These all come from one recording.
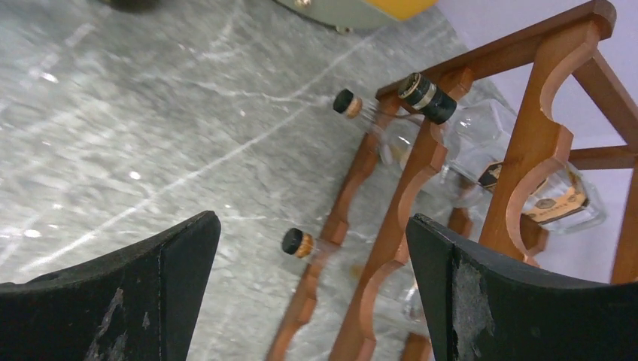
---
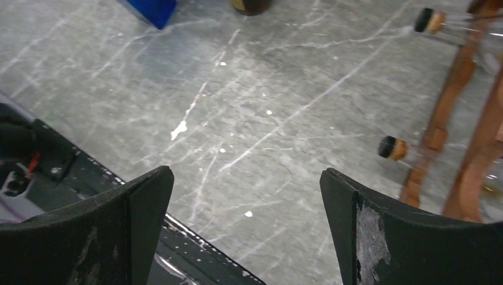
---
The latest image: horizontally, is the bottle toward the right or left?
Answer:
right
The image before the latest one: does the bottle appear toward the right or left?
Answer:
right
